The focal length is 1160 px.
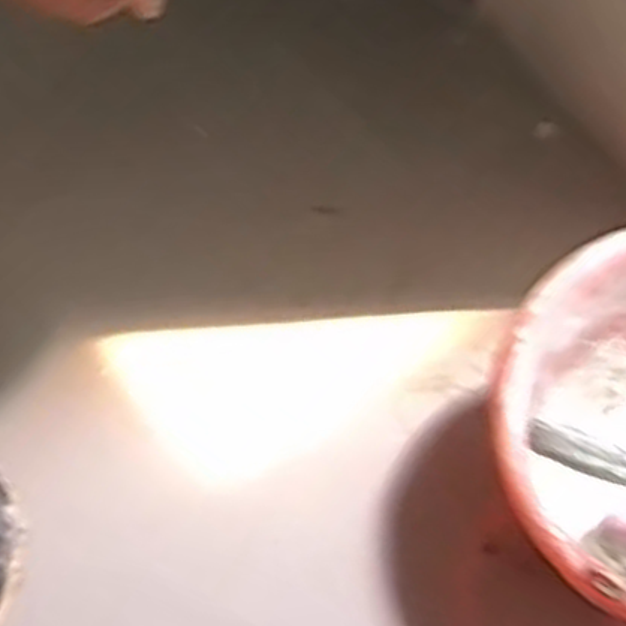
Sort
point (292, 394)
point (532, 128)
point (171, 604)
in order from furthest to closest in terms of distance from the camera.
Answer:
point (532, 128)
point (292, 394)
point (171, 604)

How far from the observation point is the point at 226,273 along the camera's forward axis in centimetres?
86.6

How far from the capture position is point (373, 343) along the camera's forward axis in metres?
0.83

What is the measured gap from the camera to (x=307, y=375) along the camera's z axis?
82.3 cm

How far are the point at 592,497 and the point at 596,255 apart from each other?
176 millimetres

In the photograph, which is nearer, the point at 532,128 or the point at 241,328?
the point at 241,328

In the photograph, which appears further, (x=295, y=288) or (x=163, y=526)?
(x=295, y=288)

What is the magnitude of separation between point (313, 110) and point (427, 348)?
0.748 feet

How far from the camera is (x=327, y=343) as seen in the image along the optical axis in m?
0.83

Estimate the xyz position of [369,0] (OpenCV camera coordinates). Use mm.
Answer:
(48, -262, 994)

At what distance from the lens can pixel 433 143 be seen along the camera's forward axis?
92.1cm

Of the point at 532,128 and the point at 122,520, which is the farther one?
the point at 532,128

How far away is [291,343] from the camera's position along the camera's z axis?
2.743ft

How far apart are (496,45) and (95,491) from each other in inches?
19.73

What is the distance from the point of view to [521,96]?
952mm

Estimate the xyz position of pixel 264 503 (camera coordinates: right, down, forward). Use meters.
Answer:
(-0.032, 0.127, 0.767)

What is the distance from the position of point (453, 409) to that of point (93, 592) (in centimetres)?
26.9

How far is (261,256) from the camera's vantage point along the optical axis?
873 mm

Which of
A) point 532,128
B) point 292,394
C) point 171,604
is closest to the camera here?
point 171,604

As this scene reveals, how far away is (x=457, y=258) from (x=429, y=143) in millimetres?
113

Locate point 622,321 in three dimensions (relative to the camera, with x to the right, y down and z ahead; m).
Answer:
(0.193, 0.005, 0.716)

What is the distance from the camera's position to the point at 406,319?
0.84 meters

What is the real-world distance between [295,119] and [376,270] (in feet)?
0.49
